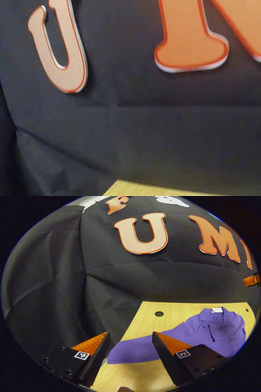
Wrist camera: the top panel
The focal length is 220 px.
<question>Is the spot at pixel x=96, y=26 more in the foreground than the spot at pixel x=157, y=173? Return JSON.</question>
<answer>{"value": true}</answer>
<question>What is the distance between the camera and the spot at pixel x=96, y=81? Measure in inches. Return JSON.</question>
<answer>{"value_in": 18.9}</answer>
<question>If you measured from the camera, would the spot at pixel x=53, y=50 or the spot at pixel x=87, y=20 be closer? Return JSON.</question>
<answer>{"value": "spot at pixel x=87, y=20"}</answer>
<question>Could you estimate how far the spot at pixel x=231, y=18 is from the camera? Measure in inches. Return JSON.</question>
<answer>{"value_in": 10.0}</answer>
